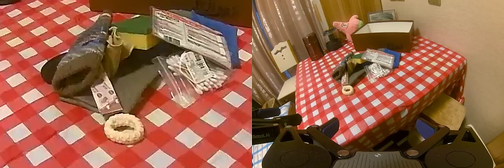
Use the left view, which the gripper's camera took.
the cream scrunchie seen at (123,130), width
Measure in cm. Leave out the unit.
5.2
Which has the larger distance to the camera, the blue cloth seen at (224,34) or the green-yellow sponge seen at (137,28)?
blue cloth
Which is at less depth: the flat plastic packet seen at (192,37) or the rolled grey-blue sock seen at (81,60)?
rolled grey-blue sock
